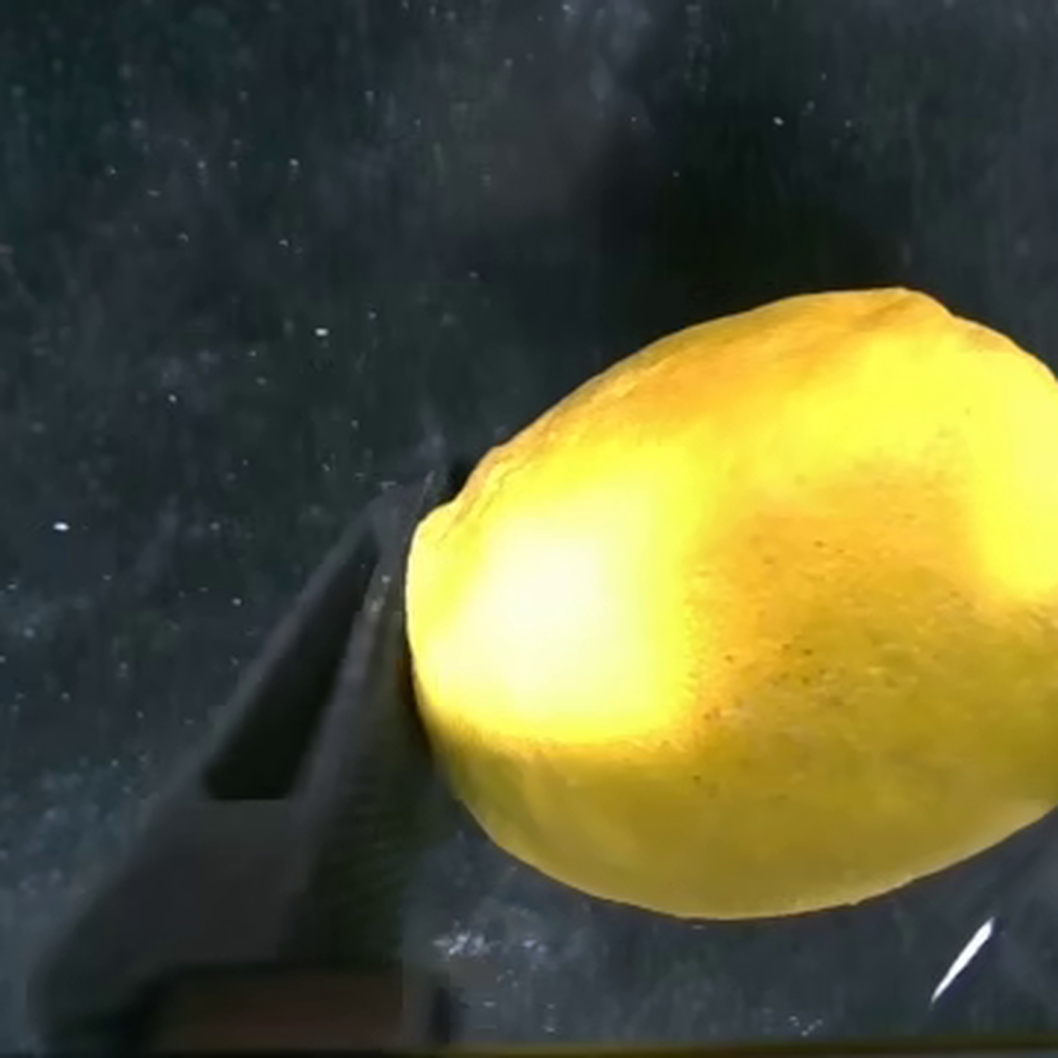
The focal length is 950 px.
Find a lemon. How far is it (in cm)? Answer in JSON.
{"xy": [774, 592], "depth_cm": 7.5}
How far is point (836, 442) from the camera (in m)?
0.076
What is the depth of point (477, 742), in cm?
8.3
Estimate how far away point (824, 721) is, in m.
0.076
